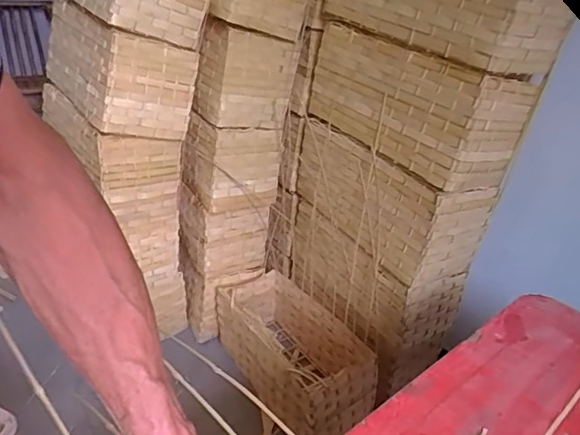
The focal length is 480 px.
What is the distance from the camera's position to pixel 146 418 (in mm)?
330

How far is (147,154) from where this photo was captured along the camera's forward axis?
102.2cm

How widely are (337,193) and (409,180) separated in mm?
220

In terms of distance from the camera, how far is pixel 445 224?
0.888 metres

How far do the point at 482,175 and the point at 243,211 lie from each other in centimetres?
55.9

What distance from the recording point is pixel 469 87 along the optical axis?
2.557 ft

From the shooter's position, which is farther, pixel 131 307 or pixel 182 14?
pixel 182 14

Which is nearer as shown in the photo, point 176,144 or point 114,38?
point 114,38

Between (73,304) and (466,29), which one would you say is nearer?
(73,304)

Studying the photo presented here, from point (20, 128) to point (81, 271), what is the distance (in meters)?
0.094

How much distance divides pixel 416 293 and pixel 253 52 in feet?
1.941

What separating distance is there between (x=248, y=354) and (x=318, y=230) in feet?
1.124

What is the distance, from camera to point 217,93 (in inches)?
40.16

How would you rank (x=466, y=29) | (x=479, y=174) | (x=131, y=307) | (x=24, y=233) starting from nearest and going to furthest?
(x=24, y=233), (x=131, y=307), (x=466, y=29), (x=479, y=174)

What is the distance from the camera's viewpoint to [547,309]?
27.78 inches

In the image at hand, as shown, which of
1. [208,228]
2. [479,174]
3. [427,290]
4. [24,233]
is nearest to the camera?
[24,233]

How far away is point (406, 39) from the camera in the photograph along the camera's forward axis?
856 millimetres

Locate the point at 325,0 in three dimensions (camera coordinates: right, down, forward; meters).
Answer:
(0.077, -0.466, 1.029)

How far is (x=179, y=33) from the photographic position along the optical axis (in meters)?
0.947

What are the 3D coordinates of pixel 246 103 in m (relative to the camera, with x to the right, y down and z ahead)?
(-0.095, -0.248, 1.040)

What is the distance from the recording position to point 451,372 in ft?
1.967

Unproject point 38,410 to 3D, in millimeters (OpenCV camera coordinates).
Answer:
(-581, 446, 1107)

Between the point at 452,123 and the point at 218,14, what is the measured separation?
1.703 ft
